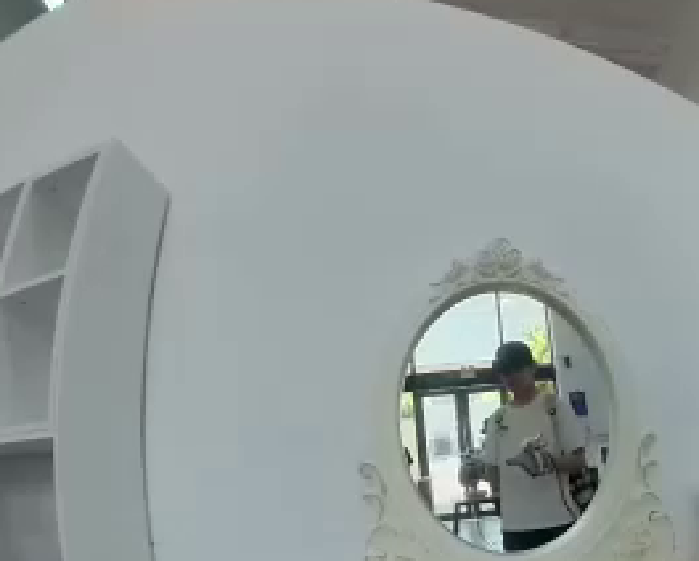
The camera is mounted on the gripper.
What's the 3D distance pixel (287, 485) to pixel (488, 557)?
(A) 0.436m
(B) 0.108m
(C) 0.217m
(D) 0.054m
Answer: A
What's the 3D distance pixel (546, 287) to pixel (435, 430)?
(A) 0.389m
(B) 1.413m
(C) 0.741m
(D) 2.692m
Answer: A
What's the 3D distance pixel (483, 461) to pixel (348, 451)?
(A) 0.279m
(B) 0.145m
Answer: A
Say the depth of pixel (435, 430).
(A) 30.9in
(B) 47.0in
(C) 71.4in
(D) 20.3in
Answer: A
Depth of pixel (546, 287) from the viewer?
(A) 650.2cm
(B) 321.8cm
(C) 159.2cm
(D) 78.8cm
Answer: D
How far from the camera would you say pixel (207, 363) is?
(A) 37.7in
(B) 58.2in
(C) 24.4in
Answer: A
